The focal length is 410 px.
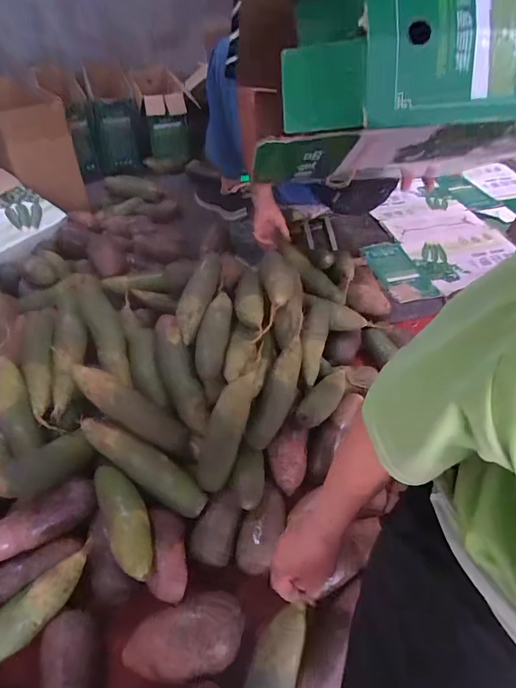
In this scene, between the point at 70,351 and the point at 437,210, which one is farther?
the point at 437,210

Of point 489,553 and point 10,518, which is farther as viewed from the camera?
point 10,518

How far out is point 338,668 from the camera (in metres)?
0.522

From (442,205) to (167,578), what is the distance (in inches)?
58.22

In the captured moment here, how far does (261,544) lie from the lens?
0.620 m

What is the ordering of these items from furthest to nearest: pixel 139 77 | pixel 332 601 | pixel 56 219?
pixel 139 77
pixel 56 219
pixel 332 601

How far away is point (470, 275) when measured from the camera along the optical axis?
1228 millimetres

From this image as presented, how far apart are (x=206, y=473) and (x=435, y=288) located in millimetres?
865

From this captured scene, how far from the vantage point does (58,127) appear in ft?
4.156

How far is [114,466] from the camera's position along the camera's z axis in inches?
25.72

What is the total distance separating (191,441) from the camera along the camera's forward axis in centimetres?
70.8

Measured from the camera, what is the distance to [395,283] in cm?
117.7

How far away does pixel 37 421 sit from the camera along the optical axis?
681 mm

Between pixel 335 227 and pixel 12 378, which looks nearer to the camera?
pixel 12 378

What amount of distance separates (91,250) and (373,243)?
84.6 centimetres

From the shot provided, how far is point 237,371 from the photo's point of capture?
2.235ft

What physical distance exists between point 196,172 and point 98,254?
623 millimetres

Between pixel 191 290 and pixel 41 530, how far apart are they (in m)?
0.459

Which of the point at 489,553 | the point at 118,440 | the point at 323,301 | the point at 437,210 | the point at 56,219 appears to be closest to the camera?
the point at 489,553

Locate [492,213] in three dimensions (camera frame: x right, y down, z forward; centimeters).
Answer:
(84.3, -46.9, 147.8)

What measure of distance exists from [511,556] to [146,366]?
59.5cm

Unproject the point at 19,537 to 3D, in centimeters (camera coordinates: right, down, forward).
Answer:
(-35.2, 28.6, 60.8)

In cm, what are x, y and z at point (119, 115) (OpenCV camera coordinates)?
(-49.3, -81.2, 146.3)
